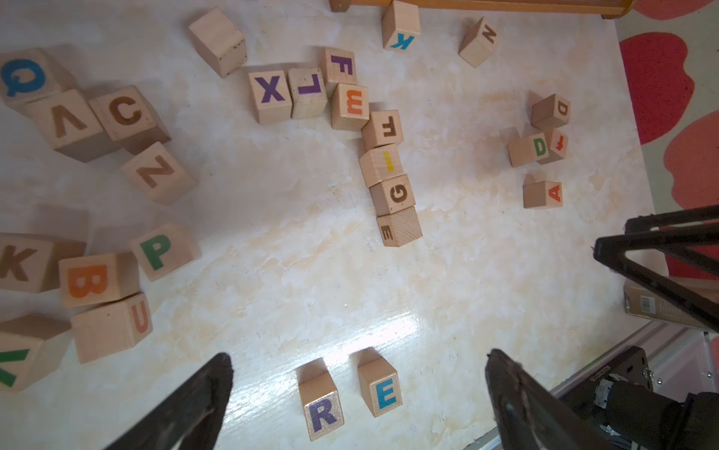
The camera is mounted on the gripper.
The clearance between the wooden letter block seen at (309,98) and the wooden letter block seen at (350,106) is 10 mm.
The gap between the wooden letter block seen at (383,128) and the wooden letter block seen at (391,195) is 30 mm.
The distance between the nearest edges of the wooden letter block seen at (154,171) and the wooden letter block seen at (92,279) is 37 mm.
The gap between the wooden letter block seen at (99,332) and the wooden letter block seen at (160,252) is 17 mm.
